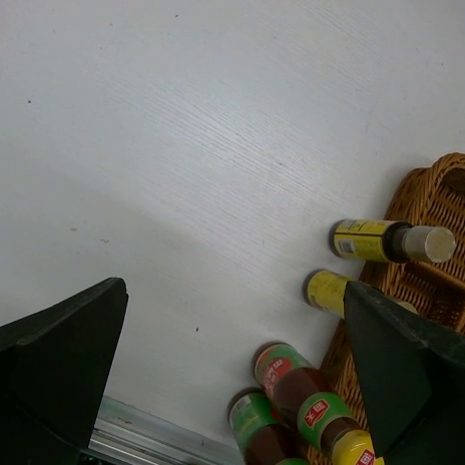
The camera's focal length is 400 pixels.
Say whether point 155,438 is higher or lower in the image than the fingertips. lower
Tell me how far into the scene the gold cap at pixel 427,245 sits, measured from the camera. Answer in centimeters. 29.2 cm
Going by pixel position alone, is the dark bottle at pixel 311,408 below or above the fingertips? below
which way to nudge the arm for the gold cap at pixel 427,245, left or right right
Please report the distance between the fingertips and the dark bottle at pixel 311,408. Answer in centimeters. 18.6 cm
